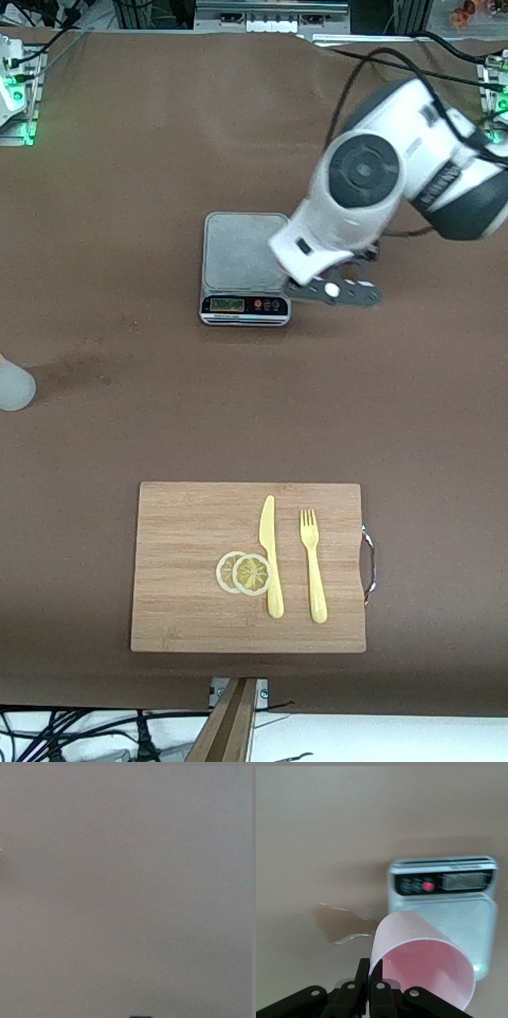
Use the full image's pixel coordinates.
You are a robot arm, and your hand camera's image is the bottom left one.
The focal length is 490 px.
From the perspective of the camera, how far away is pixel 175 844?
1.938 ft

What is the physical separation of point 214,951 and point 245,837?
139 mm

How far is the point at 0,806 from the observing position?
0.56 m

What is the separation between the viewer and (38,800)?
22.01 inches

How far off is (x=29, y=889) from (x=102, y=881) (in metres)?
0.09

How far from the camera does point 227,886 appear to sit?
609mm

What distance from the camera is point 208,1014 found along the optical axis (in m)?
0.64

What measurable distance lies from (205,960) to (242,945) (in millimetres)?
46

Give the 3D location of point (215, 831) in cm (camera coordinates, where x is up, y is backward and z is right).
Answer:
(7.1, -59.3, 10.0)

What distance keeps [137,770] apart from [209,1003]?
0.29 metres

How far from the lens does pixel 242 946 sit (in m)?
0.63

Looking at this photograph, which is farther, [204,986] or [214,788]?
[204,986]

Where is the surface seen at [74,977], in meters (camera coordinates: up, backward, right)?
(-0.104, -0.611, -0.065)

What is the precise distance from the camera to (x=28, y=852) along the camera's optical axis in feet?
1.87

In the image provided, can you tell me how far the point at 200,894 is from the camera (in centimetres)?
60.7

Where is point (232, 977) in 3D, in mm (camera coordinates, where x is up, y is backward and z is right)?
(-100, -635, 122)

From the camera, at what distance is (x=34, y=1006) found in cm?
61.4

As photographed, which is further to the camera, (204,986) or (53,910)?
(204,986)

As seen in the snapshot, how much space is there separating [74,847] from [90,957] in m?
0.14

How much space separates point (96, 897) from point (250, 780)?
218mm
